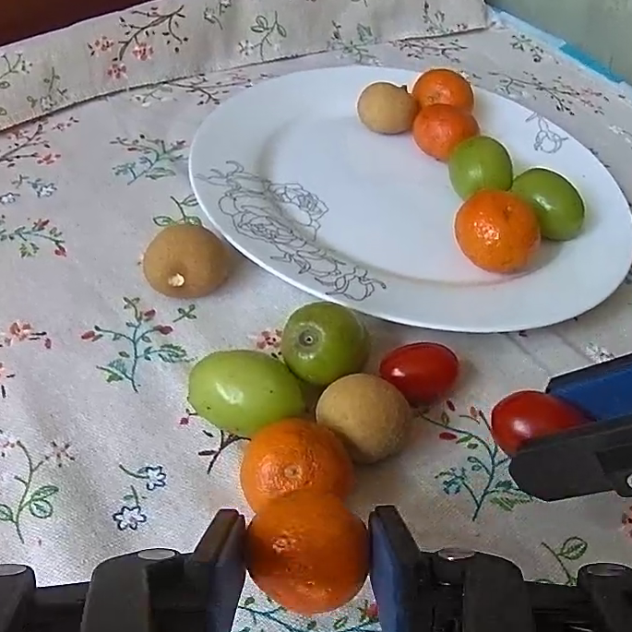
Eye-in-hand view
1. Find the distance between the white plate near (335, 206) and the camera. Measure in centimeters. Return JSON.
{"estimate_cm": 29.4}
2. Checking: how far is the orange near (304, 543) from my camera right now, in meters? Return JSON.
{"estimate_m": 0.140}
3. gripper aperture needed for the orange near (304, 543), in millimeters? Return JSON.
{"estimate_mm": 28}
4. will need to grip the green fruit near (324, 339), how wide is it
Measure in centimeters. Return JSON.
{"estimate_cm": 2.8}
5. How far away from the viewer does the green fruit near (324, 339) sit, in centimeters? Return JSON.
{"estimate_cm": 21.2}
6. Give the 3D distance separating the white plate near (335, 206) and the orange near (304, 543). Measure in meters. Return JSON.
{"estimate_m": 0.187}
